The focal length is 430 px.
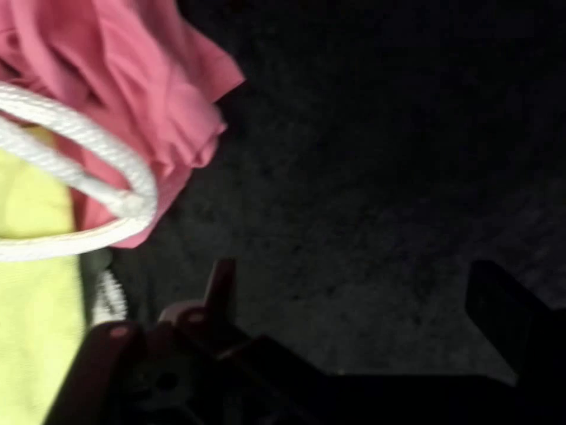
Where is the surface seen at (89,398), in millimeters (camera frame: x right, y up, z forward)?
(-38, -37, 84)

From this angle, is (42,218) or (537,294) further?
(537,294)

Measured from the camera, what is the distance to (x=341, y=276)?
0.995 ft

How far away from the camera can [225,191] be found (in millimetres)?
293

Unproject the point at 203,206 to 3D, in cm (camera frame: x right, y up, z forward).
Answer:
(-5.5, 0.4, 30.0)

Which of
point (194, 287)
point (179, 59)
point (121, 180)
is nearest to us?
point (179, 59)

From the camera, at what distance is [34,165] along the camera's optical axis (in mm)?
223

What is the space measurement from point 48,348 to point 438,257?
26.7 centimetres

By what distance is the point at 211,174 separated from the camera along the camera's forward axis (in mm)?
290

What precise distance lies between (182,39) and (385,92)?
0.121m

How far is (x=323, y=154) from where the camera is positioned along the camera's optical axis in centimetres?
27.3

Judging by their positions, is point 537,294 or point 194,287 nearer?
point 537,294

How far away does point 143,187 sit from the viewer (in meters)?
0.249

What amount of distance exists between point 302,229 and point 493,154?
0.125 meters

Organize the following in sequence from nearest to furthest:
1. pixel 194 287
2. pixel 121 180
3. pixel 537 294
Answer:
pixel 121 180 → pixel 537 294 → pixel 194 287

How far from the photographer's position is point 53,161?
0.223 m

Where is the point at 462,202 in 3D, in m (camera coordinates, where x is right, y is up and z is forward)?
(0.111, 0.006, 0.271)

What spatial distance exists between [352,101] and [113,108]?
13.6cm

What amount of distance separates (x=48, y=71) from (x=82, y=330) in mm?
181

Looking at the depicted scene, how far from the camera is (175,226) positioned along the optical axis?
0.309m

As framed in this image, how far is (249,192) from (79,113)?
0.116 m

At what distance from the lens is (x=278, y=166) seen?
0.281 metres
